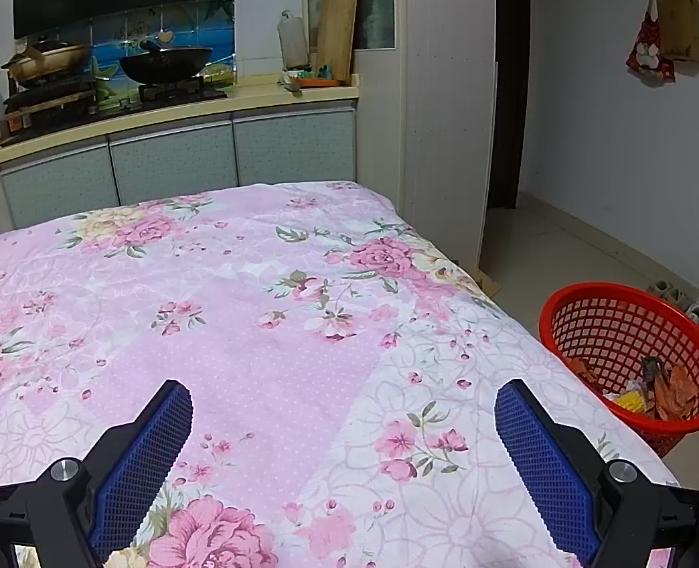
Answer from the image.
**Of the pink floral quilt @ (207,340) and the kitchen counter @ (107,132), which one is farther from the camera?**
The kitchen counter.

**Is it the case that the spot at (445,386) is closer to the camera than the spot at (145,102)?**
Yes.

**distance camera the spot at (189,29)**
1.31 metres.

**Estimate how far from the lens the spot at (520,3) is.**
1.80 metres.

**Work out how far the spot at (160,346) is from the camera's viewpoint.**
0.29 metres.

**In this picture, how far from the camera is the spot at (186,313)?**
0.33 metres.

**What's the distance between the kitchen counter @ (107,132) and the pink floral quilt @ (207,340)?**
0.97 metres.

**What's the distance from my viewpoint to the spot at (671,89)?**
1.29 metres.

